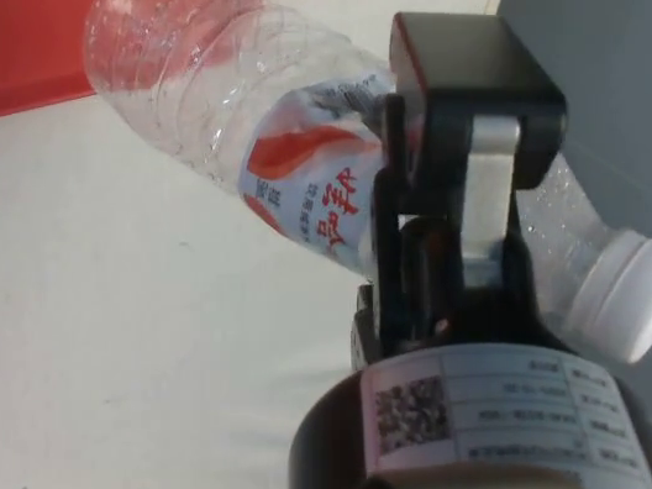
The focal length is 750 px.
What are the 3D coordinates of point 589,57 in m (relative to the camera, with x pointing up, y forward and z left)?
(0.313, 1.275, -0.440)

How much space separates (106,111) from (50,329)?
0.176 metres

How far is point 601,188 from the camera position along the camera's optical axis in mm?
1342

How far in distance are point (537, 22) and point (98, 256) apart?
3.380ft

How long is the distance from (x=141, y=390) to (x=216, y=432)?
0.132 meters

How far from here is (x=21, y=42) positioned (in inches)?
16.01

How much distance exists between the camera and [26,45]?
40.9 centimetres

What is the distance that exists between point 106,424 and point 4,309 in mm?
176

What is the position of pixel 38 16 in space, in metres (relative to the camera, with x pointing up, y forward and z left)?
(0.122, 0.404, 0.154)

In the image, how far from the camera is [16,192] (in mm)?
462

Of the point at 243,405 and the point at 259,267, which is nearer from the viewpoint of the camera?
the point at 259,267

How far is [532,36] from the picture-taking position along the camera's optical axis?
1.338m

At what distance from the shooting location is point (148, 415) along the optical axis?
2.200ft

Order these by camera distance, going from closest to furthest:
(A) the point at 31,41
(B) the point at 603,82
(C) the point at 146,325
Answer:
(A) the point at 31,41, (C) the point at 146,325, (B) the point at 603,82

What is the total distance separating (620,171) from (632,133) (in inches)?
2.81

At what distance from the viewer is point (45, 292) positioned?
522mm

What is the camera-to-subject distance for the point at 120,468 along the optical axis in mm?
693

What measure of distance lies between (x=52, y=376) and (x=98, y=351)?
0.037 m

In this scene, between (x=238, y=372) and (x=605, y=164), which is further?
(x=605, y=164)

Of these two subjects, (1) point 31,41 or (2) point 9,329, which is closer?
(1) point 31,41

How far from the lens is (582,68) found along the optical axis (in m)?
1.290

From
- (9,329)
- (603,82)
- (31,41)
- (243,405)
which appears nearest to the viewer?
(31,41)

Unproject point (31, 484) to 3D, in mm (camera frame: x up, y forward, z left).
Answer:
(-202, 633, 248)
